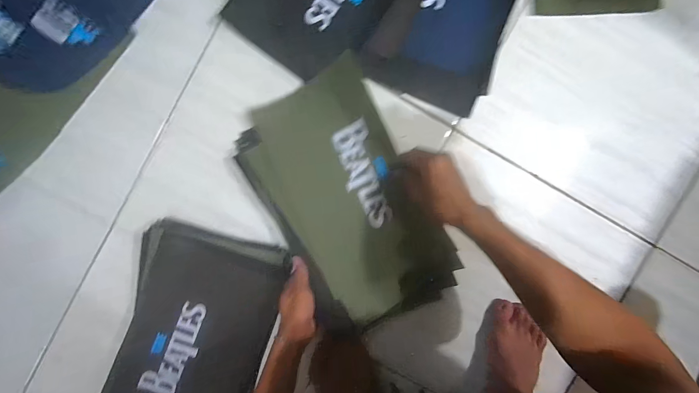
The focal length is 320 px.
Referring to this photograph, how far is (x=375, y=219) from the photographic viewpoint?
49.7cm

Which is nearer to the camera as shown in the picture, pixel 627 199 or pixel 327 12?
pixel 327 12

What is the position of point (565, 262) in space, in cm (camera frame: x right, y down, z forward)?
(37.5, 11.4, 56.1)

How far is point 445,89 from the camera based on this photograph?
522 millimetres

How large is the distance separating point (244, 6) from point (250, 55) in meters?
0.07

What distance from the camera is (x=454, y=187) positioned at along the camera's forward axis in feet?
1.31

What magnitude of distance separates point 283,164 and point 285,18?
0.730ft

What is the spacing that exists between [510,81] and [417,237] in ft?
0.97

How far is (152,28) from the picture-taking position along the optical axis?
0.51m

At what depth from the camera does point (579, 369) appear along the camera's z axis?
0.34 m

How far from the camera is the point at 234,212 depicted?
530 mm

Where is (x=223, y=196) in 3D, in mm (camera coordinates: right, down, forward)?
(-206, 0, 527)

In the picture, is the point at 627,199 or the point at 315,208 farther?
the point at 627,199

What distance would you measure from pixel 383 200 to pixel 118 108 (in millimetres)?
438

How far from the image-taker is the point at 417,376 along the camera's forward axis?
538 millimetres

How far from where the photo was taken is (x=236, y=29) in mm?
490

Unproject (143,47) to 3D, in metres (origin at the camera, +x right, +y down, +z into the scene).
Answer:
(-0.322, -0.233, 0.506)

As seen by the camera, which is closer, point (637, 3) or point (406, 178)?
point (406, 178)

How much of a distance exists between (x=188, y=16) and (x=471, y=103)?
470mm

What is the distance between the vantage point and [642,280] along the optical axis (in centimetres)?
56.2

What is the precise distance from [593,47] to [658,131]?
184 mm
